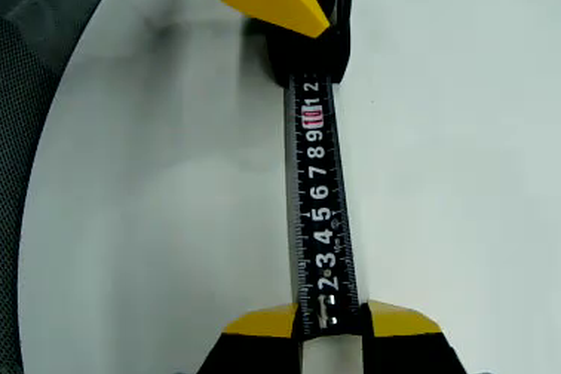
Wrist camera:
Q: Determine the physical width of the drawn-out dark numbered blade at (x=328, y=297). Round it. Don't use digits.
A: Two centimetres.
